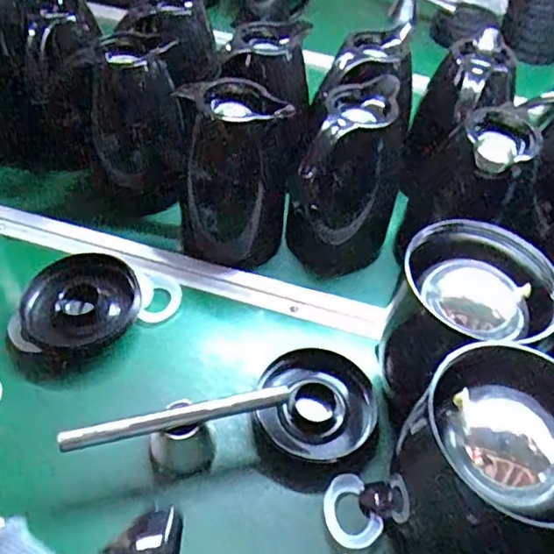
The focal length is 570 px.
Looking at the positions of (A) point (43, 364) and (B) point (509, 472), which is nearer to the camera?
(B) point (509, 472)

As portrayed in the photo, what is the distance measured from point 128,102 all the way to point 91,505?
1.550ft

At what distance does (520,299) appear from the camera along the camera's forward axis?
49.5 cm

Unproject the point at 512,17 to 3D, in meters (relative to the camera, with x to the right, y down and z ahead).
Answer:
(0.447, -0.492, 1.085)

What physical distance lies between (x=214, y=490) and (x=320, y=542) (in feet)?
0.345

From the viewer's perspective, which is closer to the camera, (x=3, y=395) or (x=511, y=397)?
(x=511, y=397)

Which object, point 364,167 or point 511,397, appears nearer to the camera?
point 511,397

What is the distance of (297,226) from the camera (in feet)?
2.240

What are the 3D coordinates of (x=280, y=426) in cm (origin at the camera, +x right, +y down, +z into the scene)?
(0.4, 14.6, 55.7)

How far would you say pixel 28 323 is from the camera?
601 millimetres

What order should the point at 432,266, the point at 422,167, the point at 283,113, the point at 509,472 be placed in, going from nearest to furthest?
1. the point at 509,472
2. the point at 432,266
3. the point at 283,113
4. the point at 422,167

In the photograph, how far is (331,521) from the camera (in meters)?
0.513

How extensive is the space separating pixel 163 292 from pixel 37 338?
0.145 meters

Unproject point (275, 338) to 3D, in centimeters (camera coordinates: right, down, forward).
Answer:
(-0.1, 6.9, 63.4)

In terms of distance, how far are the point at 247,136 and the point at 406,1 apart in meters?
0.737

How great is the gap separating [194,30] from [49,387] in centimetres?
45.9

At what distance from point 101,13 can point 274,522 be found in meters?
0.926

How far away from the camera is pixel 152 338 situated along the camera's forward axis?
0.613 metres

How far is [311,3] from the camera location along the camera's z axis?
3.847 feet

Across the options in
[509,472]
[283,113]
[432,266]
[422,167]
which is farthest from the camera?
[422,167]

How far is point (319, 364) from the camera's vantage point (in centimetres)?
61.0

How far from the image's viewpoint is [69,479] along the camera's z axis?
489 millimetres

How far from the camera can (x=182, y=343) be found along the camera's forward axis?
61.8 centimetres
